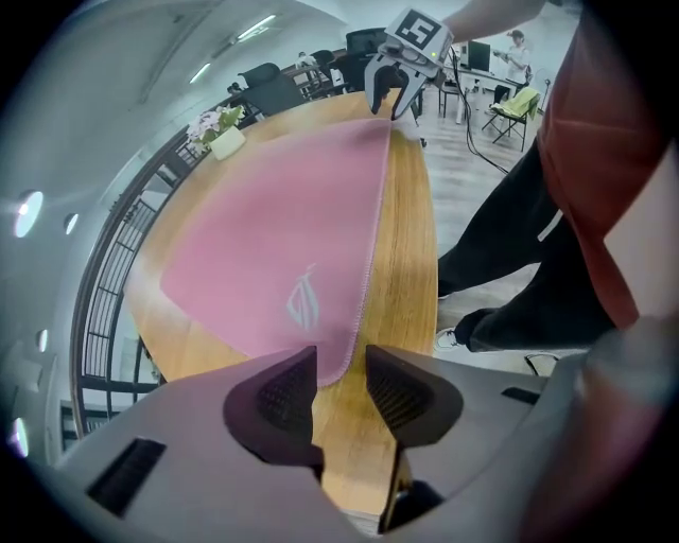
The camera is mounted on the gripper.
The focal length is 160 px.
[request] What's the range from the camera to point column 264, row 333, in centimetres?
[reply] 12.7
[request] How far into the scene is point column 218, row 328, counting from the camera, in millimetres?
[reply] 141
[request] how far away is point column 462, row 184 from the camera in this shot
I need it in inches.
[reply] 40.2
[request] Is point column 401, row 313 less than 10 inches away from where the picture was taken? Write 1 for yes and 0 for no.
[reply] 1
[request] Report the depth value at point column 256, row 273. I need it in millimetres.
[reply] 157
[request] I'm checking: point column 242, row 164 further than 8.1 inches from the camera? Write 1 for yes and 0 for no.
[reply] 1
